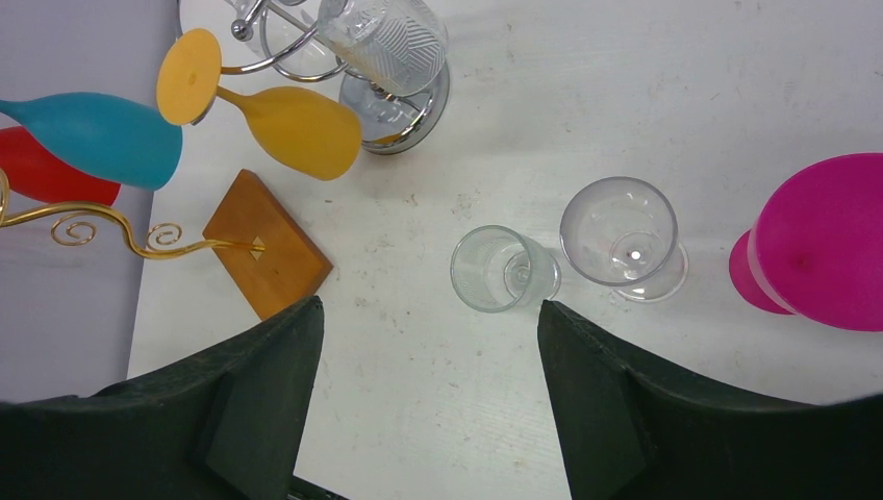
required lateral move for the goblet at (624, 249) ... right
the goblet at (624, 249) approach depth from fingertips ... 5.6 centimetres
